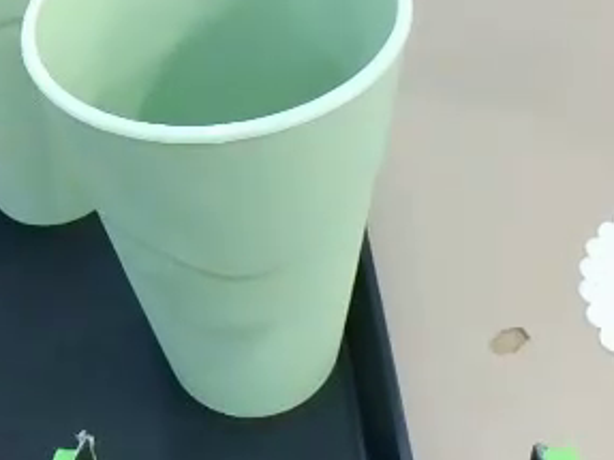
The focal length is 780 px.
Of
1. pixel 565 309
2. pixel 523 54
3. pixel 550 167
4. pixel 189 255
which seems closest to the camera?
pixel 189 255

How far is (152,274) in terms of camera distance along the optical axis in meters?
0.193

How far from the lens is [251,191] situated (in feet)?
0.503

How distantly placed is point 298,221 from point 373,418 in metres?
0.122

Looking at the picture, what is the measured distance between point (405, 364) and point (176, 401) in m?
0.087

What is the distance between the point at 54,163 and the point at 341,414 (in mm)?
147

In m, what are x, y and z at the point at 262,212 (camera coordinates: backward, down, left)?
(-0.162, -0.004, 0.009)

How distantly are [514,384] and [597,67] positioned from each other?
19.6 centimetres

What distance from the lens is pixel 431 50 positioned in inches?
15.53

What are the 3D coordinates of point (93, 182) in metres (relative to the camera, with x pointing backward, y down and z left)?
(-0.166, -0.011, 0.047)

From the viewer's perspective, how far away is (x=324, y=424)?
272 millimetres

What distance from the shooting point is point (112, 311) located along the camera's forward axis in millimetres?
300

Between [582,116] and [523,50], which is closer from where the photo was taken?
[582,116]

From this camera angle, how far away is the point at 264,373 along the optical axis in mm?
240

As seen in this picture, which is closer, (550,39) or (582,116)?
(582,116)

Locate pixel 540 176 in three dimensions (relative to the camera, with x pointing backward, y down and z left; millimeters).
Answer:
(-344, -25, -107)

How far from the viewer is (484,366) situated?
288mm

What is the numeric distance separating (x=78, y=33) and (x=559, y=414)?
0.214 meters

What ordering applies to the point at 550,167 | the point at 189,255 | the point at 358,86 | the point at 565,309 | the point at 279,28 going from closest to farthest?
the point at 358,86 < the point at 189,255 < the point at 279,28 < the point at 565,309 < the point at 550,167

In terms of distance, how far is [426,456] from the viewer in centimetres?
26.7

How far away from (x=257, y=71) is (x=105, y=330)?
128 mm

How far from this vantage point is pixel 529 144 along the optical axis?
1.167 feet

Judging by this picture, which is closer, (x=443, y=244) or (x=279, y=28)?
(x=279, y=28)
